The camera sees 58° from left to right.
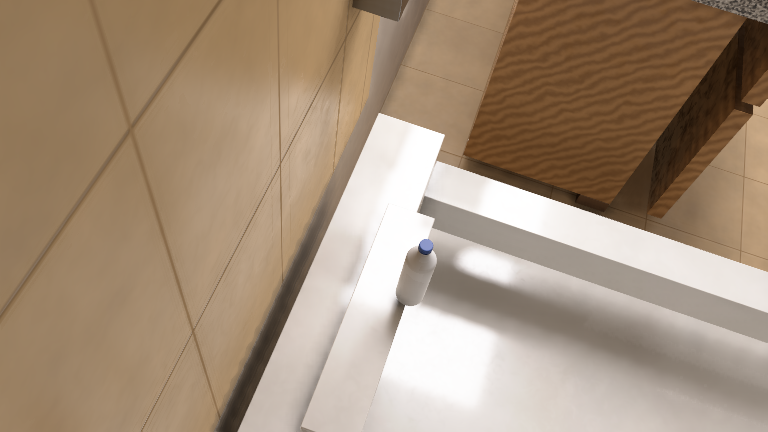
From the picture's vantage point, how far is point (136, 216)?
0.581 meters

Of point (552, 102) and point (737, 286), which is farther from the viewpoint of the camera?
point (552, 102)

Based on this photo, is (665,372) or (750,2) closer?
(750,2)

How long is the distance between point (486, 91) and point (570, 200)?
52.7cm

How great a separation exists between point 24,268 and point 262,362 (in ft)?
4.555

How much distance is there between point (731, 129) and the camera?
1.842 meters

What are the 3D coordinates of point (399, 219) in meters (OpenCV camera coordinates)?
(0.031, 0.007, 1.382)

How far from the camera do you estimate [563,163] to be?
2.142 m

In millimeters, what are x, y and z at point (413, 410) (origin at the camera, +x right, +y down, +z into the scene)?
(69, 454, 1609)

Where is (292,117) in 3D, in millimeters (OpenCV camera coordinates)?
(-131, -141, 984)

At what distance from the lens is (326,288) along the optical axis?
1.328 m

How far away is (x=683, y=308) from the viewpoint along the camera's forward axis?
1.623 m

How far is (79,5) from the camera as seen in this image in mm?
405

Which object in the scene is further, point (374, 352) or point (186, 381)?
point (374, 352)

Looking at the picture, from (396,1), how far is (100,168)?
2.296 ft

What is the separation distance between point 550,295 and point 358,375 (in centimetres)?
77.8

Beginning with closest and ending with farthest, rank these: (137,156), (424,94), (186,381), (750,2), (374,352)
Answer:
1. (137,156)
2. (186,381)
3. (374,352)
4. (750,2)
5. (424,94)

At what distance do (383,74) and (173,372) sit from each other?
1.503m

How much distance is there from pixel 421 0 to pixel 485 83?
377 mm

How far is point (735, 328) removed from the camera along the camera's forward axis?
5.319ft

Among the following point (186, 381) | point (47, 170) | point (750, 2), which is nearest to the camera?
point (47, 170)

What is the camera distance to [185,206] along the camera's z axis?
2.252 feet

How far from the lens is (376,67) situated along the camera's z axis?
1.986 metres
